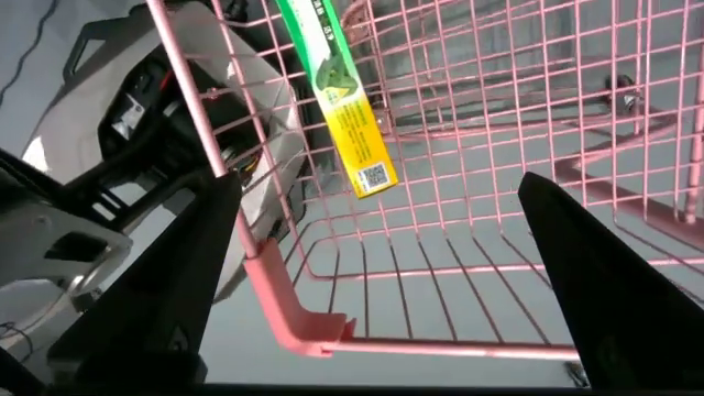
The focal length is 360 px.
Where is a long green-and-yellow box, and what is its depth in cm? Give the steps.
Location: (343, 103)
Opposite edges: (317, 100), (361, 83)
Span in the image = sqrt((361 - 317)**2 + (100 - 83)**2) = 47 px
Physical span ~ 3.2 cm
Distance = focal length * physical span / span in the image = 360 * 3.2 / 47 = 24.5 cm
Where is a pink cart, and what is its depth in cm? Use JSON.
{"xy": [288, 319], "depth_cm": 24.1}
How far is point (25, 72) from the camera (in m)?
1.070
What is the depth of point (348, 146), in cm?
26.0
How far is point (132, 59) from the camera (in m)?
0.713
